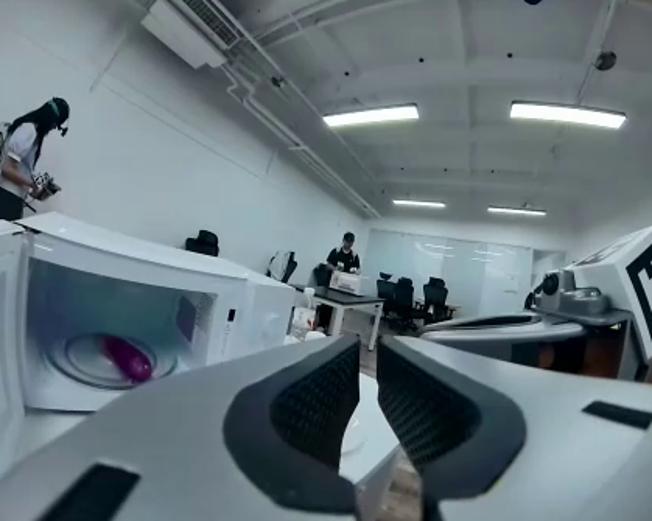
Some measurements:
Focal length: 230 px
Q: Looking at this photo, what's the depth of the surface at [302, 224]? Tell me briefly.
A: The camera is 4.53 m from the surface at [302, 224].
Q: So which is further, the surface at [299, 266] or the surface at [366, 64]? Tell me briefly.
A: The surface at [299, 266] is deeper.
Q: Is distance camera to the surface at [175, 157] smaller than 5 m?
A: yes
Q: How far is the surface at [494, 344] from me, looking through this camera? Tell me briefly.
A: Approximately 0.11 m.
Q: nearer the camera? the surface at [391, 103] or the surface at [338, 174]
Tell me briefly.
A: That would be the surface at [391, 103].
